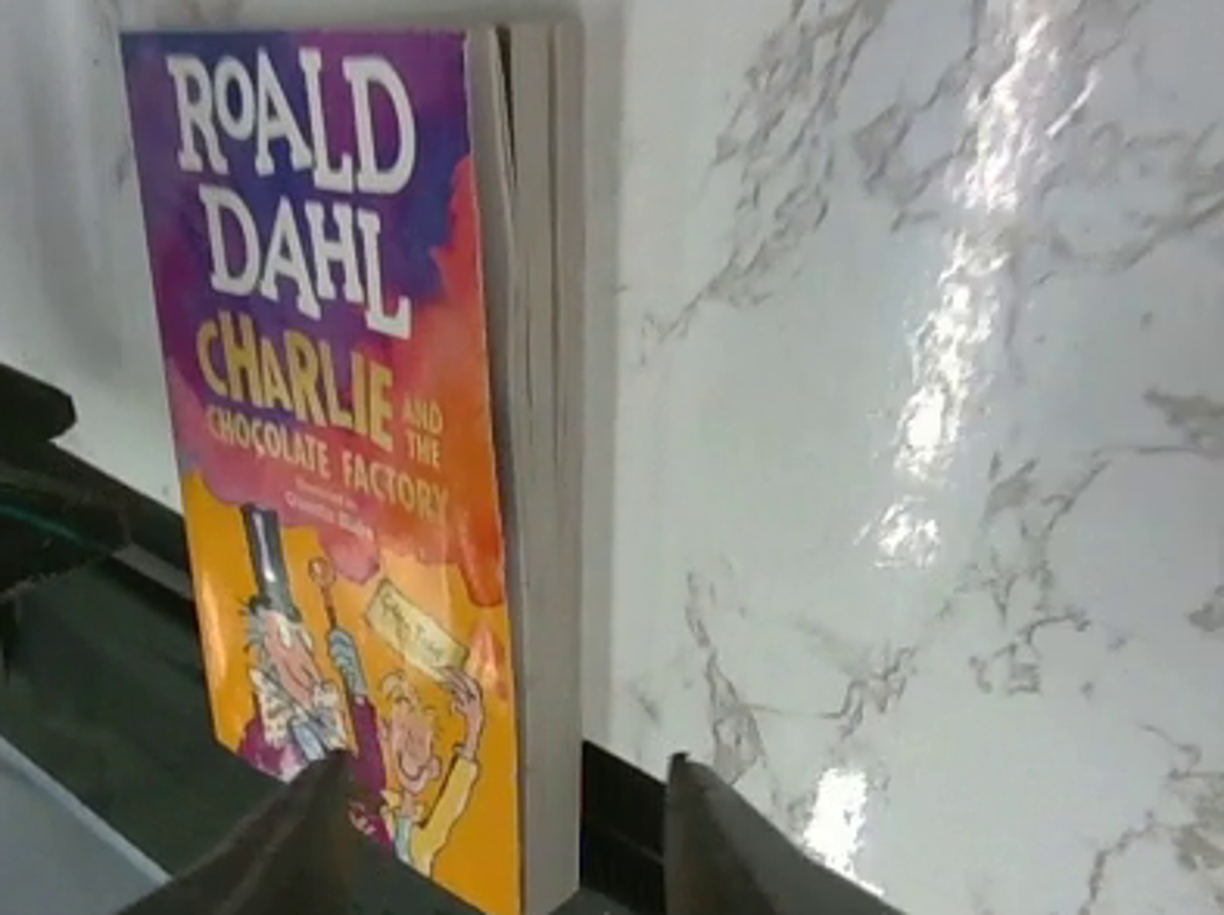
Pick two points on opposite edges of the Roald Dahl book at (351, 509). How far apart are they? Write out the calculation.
Actual size ≈ 19.2 cm
Edge pixels: (297, 32), (391, 848)
Apparent size = √((391 − 297)² + (848 − 32)²) = 821 px
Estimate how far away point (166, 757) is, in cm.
41.8
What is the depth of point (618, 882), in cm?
29.5
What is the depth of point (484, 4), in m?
0.228
